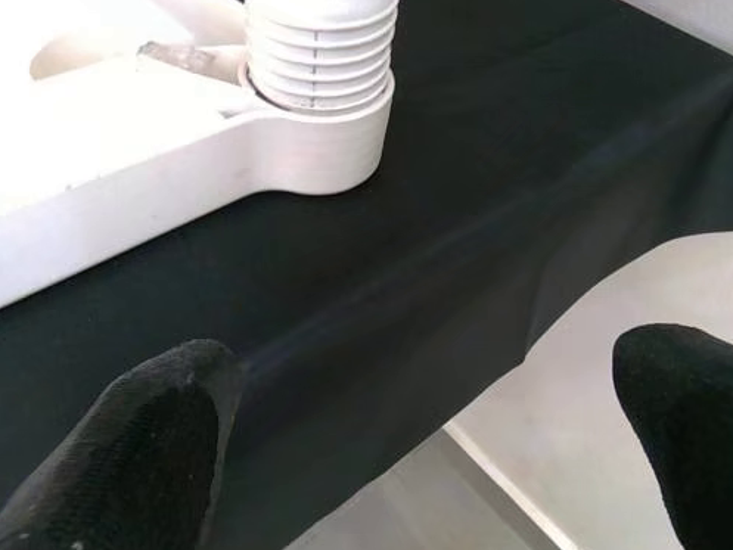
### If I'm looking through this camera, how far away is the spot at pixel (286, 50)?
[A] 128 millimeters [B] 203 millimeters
B

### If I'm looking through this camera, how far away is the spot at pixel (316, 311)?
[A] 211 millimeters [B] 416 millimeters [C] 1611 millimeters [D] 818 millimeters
A

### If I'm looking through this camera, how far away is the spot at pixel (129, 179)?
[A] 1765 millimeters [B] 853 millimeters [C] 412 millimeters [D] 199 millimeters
D

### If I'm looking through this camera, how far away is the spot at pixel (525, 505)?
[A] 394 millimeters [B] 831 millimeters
B

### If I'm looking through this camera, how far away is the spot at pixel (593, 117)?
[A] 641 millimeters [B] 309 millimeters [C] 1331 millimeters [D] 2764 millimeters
B

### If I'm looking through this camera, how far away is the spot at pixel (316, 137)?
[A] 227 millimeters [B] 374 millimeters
A

